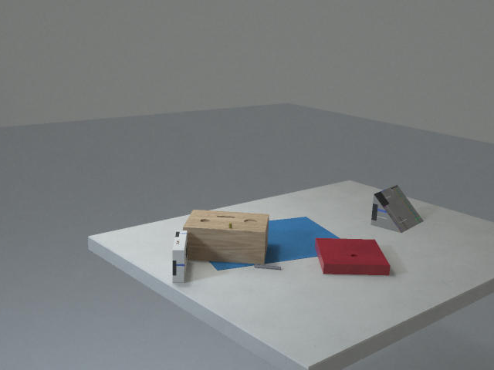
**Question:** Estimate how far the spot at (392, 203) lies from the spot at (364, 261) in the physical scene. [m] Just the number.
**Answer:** 0.29

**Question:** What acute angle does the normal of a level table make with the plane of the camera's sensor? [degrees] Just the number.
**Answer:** 16

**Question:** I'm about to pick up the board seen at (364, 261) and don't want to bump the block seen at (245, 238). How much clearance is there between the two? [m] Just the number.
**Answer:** 0.09

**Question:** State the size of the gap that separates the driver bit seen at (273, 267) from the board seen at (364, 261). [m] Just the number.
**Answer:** 0.07

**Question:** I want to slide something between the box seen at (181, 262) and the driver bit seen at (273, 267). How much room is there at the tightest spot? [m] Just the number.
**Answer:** 0.12

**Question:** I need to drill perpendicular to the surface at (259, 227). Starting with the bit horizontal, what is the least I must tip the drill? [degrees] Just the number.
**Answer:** 89

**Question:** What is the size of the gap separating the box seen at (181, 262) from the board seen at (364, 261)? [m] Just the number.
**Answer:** 0.23

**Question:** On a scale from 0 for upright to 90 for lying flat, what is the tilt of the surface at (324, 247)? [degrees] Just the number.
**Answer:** 90

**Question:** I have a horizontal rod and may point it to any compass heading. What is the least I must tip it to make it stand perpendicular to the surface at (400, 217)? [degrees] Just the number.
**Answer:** 46

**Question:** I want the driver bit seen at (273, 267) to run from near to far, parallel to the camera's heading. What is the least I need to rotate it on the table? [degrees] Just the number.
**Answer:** 82

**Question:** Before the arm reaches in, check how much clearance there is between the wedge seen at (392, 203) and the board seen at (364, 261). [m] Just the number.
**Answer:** 0.12

